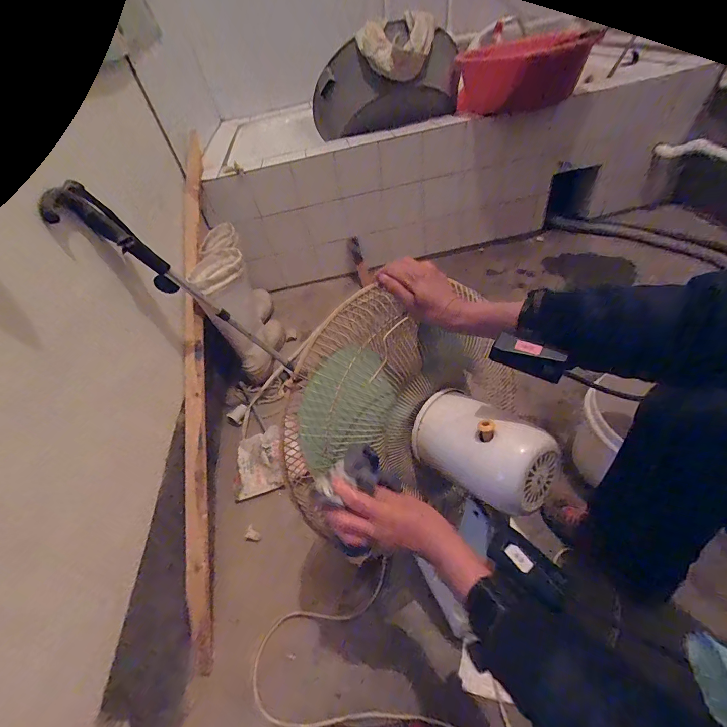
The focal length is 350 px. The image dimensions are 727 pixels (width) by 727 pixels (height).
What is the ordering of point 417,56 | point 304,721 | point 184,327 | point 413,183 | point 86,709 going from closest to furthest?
point 86,709, point 304,721, point 184,327, point 417,56, point 413,183

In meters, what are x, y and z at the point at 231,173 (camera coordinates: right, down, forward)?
(-0.432, -0.623, 1.141)

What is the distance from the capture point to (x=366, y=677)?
60.7 cm

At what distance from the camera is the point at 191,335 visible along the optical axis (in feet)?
2.929

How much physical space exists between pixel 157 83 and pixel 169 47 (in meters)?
0.170

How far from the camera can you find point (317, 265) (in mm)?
1404

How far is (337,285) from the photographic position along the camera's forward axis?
4.682ft

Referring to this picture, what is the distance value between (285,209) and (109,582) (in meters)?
1.142

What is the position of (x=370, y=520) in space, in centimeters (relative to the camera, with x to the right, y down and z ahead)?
(0.8, 17.5, 38.7)

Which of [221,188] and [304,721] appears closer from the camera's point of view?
[304,721]

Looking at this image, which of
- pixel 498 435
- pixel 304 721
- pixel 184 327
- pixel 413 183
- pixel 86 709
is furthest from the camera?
pixel 413 183

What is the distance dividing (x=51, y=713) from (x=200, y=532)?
1.049ft

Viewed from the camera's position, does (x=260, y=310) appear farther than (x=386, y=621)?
Yes

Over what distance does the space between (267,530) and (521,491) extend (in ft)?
2.052

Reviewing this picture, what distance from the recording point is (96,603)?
50.2 centimetres

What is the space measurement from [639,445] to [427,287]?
1.485ft

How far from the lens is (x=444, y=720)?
1.830 feet

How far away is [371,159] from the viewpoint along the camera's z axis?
3.888 ft

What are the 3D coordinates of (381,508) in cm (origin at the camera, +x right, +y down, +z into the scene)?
(2.1, 16.2, 39.0)

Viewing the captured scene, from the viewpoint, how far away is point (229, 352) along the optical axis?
1.085 m

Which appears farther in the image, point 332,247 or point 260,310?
point 332,247

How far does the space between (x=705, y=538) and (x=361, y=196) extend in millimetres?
1304

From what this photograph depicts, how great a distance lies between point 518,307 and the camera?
0.379 m
